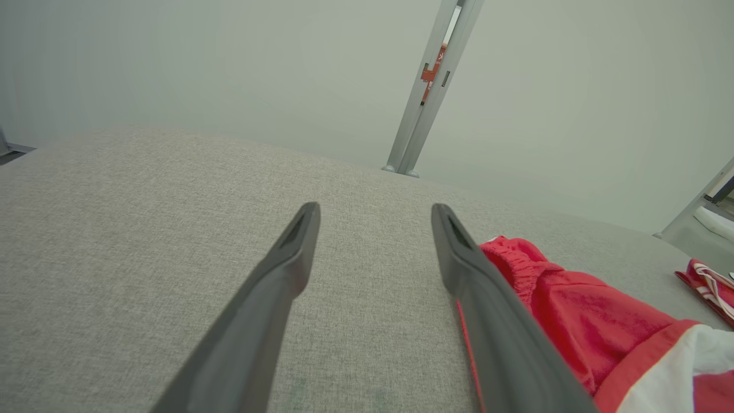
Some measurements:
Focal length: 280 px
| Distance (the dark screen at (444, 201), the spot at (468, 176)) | Can't see any dark screen. |
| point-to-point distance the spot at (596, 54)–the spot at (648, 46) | 13 centimetres. |
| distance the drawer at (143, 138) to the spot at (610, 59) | Not in this picture. |
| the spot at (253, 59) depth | 59 centimetres. |
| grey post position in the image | (427, 86) |
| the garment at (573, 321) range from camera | 21 centimetres. |
